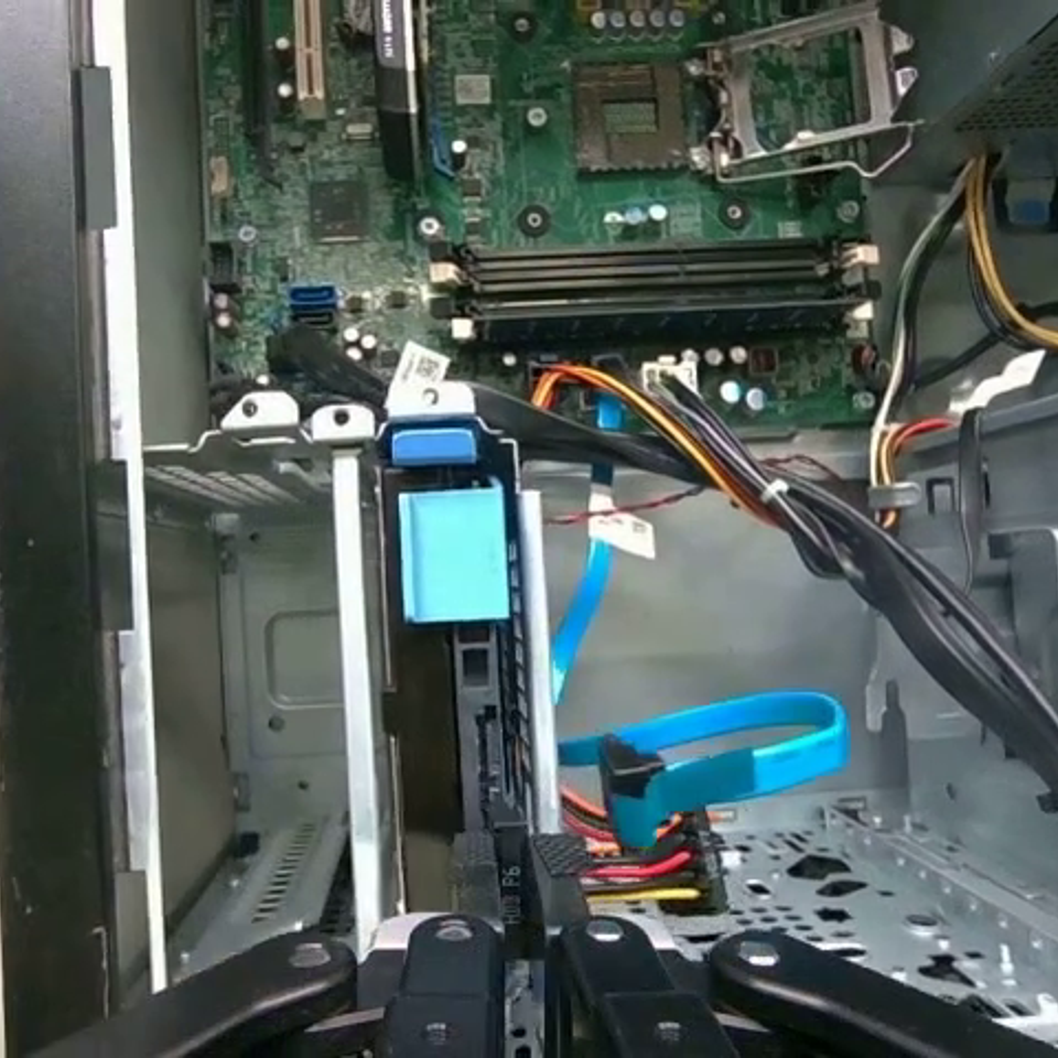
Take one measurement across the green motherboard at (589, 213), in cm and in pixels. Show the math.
Physical size ≈ 24.2 cm
Opposite edges: (206, 213), (862, 213)
Size in the image = 862 - 206 = 656 px
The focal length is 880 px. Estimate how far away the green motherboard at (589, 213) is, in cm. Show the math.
Depth = focal length × physical size / size in the image = 880 × 24.2 / 656 = 32.5 cm
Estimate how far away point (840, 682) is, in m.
0.335
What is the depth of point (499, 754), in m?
0.180
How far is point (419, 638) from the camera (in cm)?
17.8
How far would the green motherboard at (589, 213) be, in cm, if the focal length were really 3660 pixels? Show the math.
Depth = focal length × physical size / size in the image = 3660 × 24.2 / 656 = 135.0 cm
